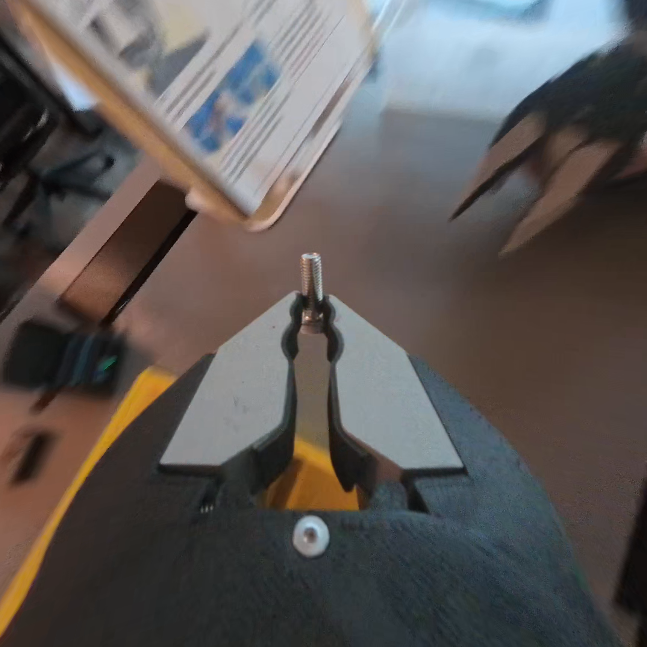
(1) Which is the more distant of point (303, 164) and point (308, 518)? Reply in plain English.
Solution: In terms of distance to the camera, between point (303, 164) and point (308, 518) the larger belongs to point (303, 164).
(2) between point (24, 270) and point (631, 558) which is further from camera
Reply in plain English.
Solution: Of point (24, 270) and point (631, 558), the one with the larger depth is point (24, 270).
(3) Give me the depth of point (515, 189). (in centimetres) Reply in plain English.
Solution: The camera depth at point (515, 189) is 37.9 cm.
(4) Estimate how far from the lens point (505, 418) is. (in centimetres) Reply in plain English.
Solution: The distance between the lens and point (505, 418) is 29.4 cm.
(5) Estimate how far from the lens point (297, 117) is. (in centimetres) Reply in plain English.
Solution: Point (297, 117) has a depth from the camera of 33.0 cm.
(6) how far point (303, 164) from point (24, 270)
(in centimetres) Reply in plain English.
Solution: A straight line from point (303, 164) to point (24, 270) would be 192.2 cm long.
